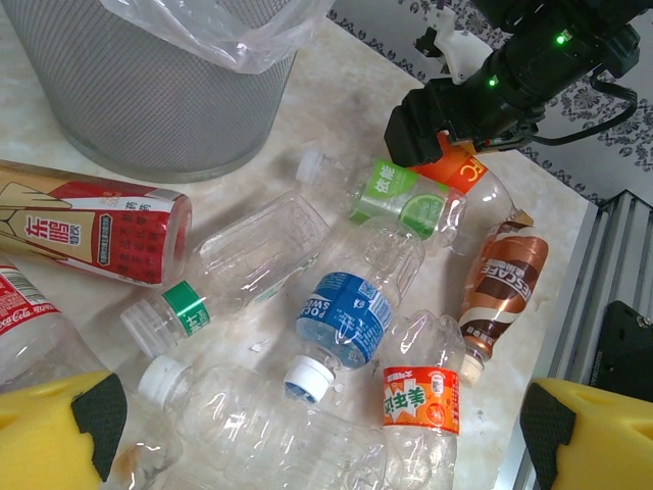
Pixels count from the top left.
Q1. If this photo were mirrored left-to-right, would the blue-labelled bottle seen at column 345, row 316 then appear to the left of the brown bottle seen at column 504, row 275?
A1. no

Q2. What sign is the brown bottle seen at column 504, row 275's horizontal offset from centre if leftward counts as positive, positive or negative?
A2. negative

